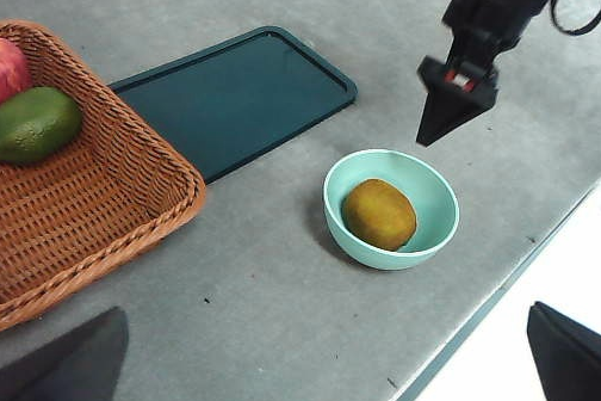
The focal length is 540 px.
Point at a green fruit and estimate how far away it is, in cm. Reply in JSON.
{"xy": [31, 124], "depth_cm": 44.4}
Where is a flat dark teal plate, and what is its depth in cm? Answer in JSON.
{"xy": [233, 94], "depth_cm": 59.5}
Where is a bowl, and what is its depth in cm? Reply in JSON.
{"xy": [439, 196], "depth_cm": 49.7}
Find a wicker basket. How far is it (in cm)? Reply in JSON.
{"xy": [95, 201], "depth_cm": 46.1}
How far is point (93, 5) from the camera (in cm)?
65.6
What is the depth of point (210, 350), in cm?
40.6
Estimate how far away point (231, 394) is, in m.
0.39
